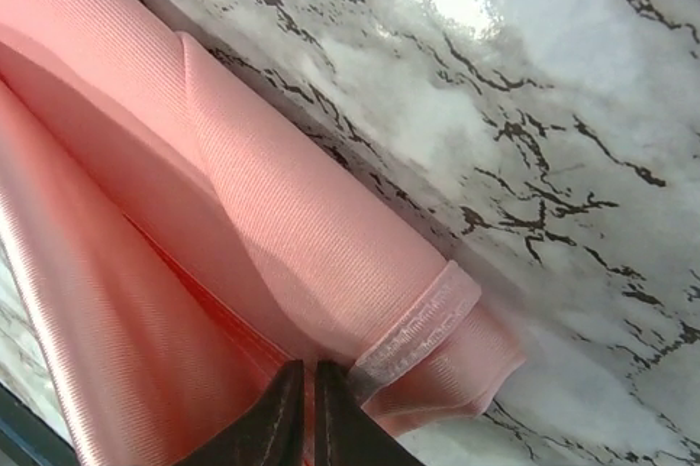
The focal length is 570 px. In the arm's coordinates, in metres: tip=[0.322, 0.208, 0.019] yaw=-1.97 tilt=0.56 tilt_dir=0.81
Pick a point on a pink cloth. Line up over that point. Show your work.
Pink cloth: at (193, 249)
Where the gripper would land: (324, 358)
Offset right in the picture: about -0.026 m
Offset up in the picture: about 0.034 m
Picture right, in the arm's axes = (cos(yaw), sin(yaw)) = (cos(-1.97), sin(-1.97)) = (-0.389, -0.921)
Picture up, in the arm's axes = (-sin(yaw), cos(yaw)) = (0.921, -0.389)
Move = offset right * picture right + offset up * picture up = -0.026 * (-0.389, -0.921) + 0.034 * (0.921, -0.389) = (0.041, 0.011) m
Target = tip + move = (0.322, 0.208) + (0.041, 0.011) = (0.363, 0.219) m
Length of the move = sqrt(0.041^2 + 0.011^2) = 0.042 m
Already lined up (within 0.02 m)? 0.042 >= 0.02, so no
